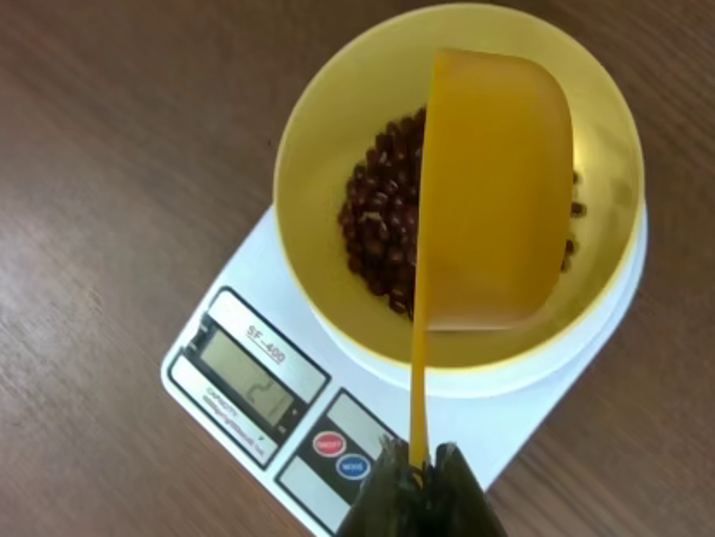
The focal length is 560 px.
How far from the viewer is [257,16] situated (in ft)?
1.003

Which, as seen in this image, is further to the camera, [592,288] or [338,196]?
[338,196]

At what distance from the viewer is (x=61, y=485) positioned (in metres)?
0.313

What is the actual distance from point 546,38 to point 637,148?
47 mm

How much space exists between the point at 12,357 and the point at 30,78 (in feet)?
0.521

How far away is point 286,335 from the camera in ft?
0.845

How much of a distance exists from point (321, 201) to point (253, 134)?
10.7cm

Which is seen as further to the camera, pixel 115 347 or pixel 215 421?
pixel 115 347

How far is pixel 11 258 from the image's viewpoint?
0.338 metres

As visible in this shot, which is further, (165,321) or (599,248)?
(165,321)

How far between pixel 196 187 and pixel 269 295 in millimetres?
83

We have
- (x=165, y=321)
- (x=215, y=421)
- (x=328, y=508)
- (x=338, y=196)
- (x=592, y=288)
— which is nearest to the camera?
(x=592, y=288)

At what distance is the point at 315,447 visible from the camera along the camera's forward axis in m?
0.252

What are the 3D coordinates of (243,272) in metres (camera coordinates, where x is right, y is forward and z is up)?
(-0.051, 0.267, -0.002)

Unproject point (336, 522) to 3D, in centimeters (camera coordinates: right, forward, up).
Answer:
(-0.8, 24.9, -11.1)

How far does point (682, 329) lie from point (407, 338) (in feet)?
0.411

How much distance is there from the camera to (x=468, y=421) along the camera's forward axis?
0.227 m

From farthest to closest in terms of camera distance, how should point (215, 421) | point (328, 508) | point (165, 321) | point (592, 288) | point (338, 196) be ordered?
point (165, 321) > point (215, 421) > point (328, 508) > point (338, 196) > point (592, 288)

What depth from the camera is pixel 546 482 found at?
23.7 cm

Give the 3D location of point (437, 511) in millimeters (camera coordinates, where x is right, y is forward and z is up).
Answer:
(10, 71, -31)

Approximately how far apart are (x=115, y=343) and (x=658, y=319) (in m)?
0.269

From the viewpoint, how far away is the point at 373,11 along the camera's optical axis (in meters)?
0.285

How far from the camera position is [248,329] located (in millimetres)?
265
